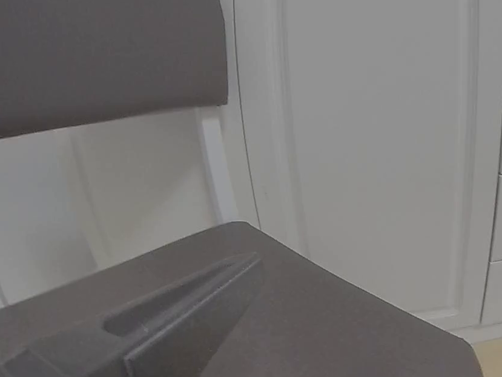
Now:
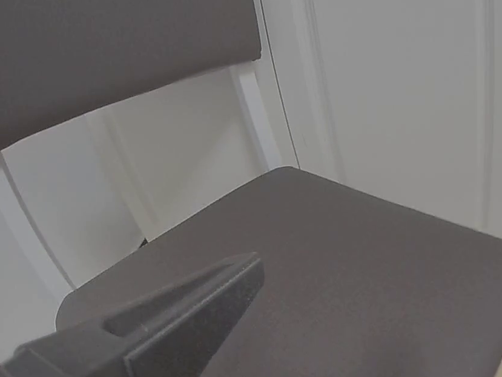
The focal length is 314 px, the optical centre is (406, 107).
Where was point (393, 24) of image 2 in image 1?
[369, 84]
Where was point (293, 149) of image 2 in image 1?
[254, 202]
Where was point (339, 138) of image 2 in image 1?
[303, 198]
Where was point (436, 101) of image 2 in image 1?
[410, 169]
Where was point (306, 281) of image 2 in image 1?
[225, 355]
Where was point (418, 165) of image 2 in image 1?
[387, 236]
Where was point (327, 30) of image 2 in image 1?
[300, 83]
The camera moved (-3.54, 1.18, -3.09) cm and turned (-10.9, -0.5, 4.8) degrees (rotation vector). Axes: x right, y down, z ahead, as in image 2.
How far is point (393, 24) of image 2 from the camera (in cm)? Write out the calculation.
Same point in image 1: (369, 84)
Lens distortion: small
With the camera's turn undone = (369, 84) rotated by (10.9, 0.5, -4.8) degrees = (366, 26)
Disparity in x = 366 - 393 = -27 px
Pixels from centre = 366 - 406 = -40 px
Depth = (focal length * move right - pixels from centre * move ahead) / disparity = (314 * (-3.54) - (-40) * (-3.09)) / (-27) = (-1111.56 - 123.6) / (-27) = -1235.16 / (-27) = 45.7 cm
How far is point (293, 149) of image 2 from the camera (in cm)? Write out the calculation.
Same point in image 1: (254, 202)
Lens distortion: too large to triangulate
Depth by eye ~ 51.0 cm
